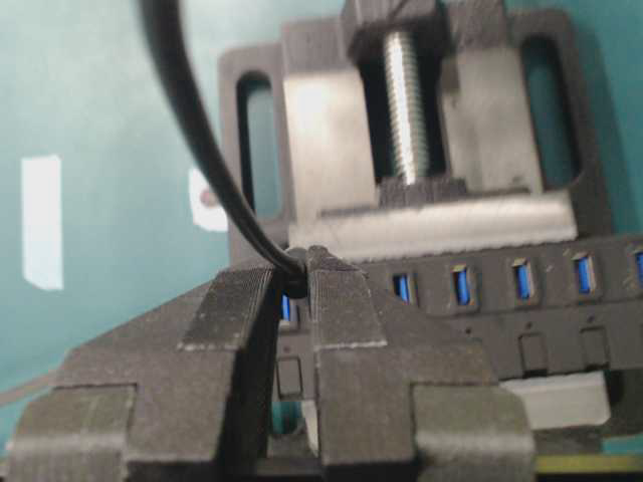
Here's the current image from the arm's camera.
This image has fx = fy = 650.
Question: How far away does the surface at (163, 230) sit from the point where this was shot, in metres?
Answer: Around 0.293 m.

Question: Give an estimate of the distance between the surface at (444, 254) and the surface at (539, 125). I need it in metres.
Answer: Around 0.100 m.

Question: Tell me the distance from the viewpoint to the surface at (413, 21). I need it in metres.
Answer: Around 0.253 m.

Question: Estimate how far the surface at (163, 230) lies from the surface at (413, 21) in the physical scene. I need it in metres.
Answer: Around 0.139 m.

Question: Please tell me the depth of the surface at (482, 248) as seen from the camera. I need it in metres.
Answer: Around 0.228 m.

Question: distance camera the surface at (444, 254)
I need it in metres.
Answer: Around 0.229 m.

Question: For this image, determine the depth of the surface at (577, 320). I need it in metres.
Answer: Around 0.219 m.

